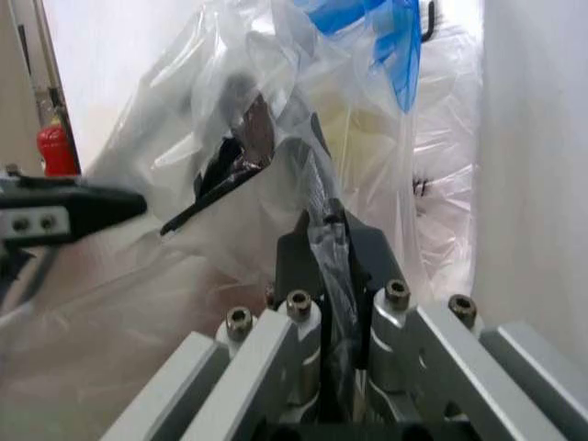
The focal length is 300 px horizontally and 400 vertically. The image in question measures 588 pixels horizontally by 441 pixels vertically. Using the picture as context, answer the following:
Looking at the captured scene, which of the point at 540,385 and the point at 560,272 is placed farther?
the point at 560,272

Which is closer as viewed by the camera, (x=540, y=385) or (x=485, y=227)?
(x=540, y=385)

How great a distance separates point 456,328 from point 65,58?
957 millimetres

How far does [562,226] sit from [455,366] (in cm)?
39.4

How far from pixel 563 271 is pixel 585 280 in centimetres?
2.1

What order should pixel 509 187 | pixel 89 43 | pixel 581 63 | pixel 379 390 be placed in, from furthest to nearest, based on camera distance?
pixel 89 43, pixel 509 187, pixel 581 63, pixel 379 390

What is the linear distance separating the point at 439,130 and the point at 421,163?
1.30 inches

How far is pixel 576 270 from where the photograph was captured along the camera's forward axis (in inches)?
13.61

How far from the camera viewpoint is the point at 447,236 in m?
0.343

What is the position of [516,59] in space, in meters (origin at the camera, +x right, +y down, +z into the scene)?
(0.254, -0.138, 0.330)

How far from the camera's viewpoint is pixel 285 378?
0.076 meters

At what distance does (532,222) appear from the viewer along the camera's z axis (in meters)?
0.356

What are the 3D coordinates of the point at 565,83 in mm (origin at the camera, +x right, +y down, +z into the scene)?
(294, -113, 315)

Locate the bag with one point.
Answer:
(330,249)

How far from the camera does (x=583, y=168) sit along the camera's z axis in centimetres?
32.3

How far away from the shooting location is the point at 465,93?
313 millimetres

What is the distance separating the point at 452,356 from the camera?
6.7 centimetres

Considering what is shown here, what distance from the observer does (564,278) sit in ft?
1.157
